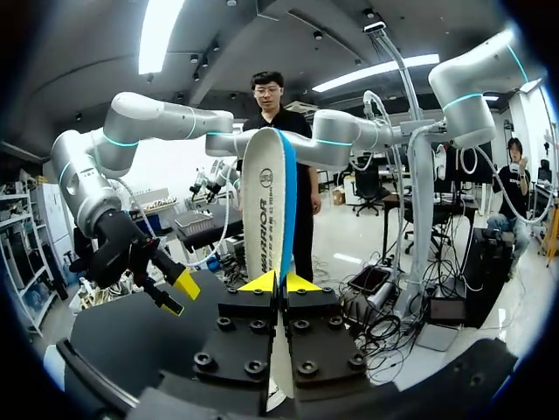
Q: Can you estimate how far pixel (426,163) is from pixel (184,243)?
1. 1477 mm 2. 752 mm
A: 1
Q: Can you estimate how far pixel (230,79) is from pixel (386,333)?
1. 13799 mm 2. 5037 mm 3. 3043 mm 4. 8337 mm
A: 2
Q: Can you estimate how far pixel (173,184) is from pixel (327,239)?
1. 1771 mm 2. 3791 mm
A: 2
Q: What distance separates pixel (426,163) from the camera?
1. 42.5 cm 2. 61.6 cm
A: 2
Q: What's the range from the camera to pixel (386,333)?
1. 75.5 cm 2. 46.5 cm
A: 1
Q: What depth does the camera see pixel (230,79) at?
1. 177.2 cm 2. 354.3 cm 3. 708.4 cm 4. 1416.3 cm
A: 2
